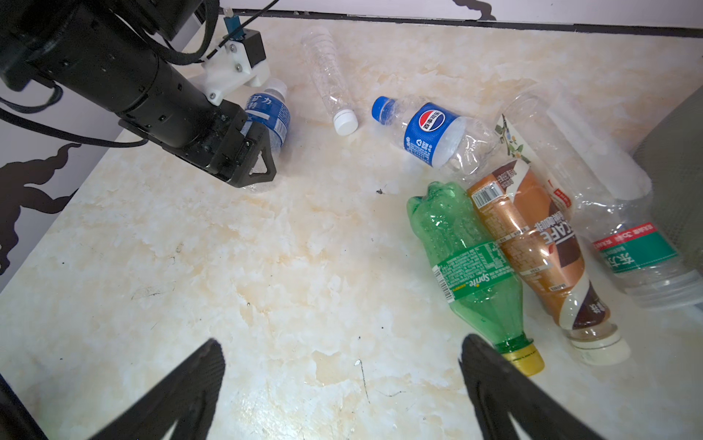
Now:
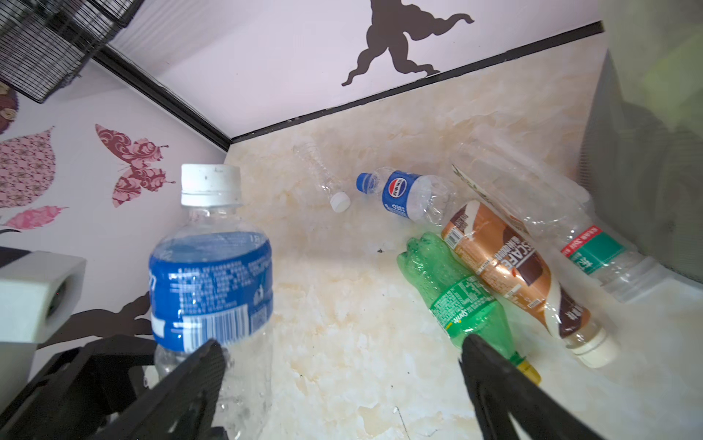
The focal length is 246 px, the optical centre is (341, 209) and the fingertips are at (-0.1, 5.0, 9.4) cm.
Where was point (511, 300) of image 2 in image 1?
[529, 278]
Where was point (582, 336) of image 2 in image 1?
[596, 332]
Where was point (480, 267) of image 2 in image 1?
[510, 234]
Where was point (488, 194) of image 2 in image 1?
[536, 160]
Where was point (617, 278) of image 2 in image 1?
[653, 282]
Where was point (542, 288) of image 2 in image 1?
[573, 274]
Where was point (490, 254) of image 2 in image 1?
[528, 222]
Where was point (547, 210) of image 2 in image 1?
[605, 193]
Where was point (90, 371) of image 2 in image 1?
out of view
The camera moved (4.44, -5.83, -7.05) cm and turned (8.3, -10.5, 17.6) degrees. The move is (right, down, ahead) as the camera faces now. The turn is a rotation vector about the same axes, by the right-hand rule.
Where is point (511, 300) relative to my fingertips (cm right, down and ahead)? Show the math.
Match in image 1: (529, 278)
Lens distortion: small
With the camera's turn undone = (529, 278) rotated by (-8.3, 10.5, -17.6) degrees = (645, 251)
Parallax in x = 645 − 511 = 134 px
Pixels from centre = 645 − 341 = 304 px
Depth = (focal length × move right − pixels from centre × move ahead) / parallax = (246 × 4.44 − 304 × (-7.05)) / 134 = (1092.24 − (-2143.2)) / 134 = 3235.44 / 134 = 24.1 cm
Right of the camera ≈ 16.8 cm
Down from the camera ≈ 8.4 cm
From the fingertips = (right, down, depth) − fingertips = (16.8, 8.4, 24.1) − (-0.1, 5.0, 9.4) = (16.9, 3.4, 14.7) cm
Would the fingertips close on that exact spot? no
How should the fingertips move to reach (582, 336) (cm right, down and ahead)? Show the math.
Match in image 1: (596, 332)
Lens distortion: small
With the camera's turn undone = (596, 332) rotated by (-8.3, 10.5, -17.6) degrees = (787, 297)
Parallax in x = 787 − 582 = 205 px
Pixels from centre = 787 − 341 = 446 px
Depth = (focal length × move right − pixels from centre × move ahead) / parallax = (246 × 4.44 − 446 × (-7.05)) / 205 = (1092.24 − (-3144.3)) / 205 = 4236.54 / 205 = 20.7 cm
Right of the camera ≈ 20.4 cm
Down from the camera ≈ 10.0 cm
From the fingertips = (right, down, depth) − fingertips = (20.4, 10.0, 20.7) − (-0.1, 5.0, 9.4) = (20.5, 5.0, 11.3) cm
Would the fingertips close on that exact spot? no
